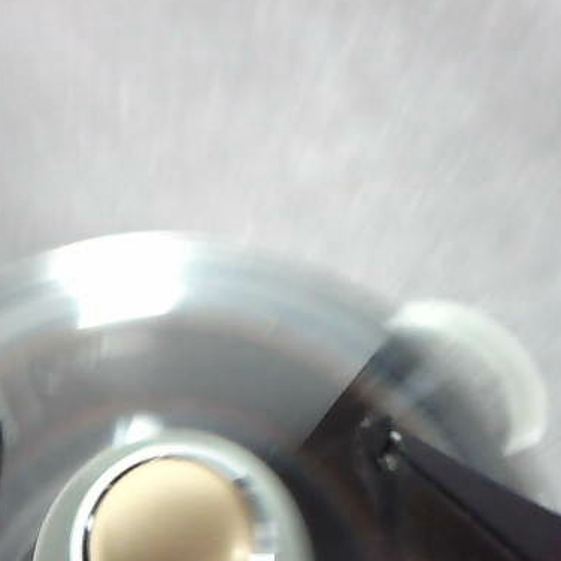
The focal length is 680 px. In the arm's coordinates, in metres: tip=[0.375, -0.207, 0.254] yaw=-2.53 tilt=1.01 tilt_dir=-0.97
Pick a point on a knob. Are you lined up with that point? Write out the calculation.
Knob: at (172, 542)
Going straight down, the gripper lands at: (180, 515)
Error right in the image ≈ -0.002 m
Error up in the image ≈ -0.006 m
Image right, in the arm's axes = (cos(yaw), sin(yaw)) = (cos(-2.53), sin(-2.53)) = (-0.819, -0.574)
Image up, in the arm's axes = (-sin(yaw), cos(yaw)) = (0.574, -0.819)
Move = error right * image right + error up * image up = -0.002 * (-0.819, -0.574) + (-0.006) * (0.574, -0.819) = (-0.002, 0.006) m
Target = tip + move = (0.375, -0.207) + (-0.002, 0.006) = (0.373, -0.201) m
Distance to move = sqrt((-0.002)^2 + 0.006^2) = 0.006 m
Lined up (within 0.02 m)? 0.006 < 0.02, so yes
